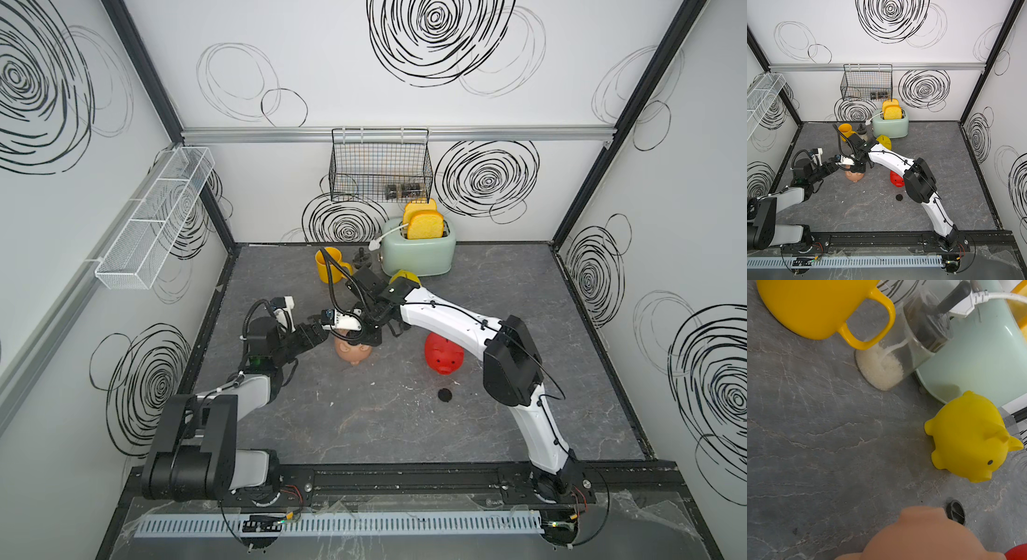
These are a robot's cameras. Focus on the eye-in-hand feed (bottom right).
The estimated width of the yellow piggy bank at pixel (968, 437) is 112 mm.
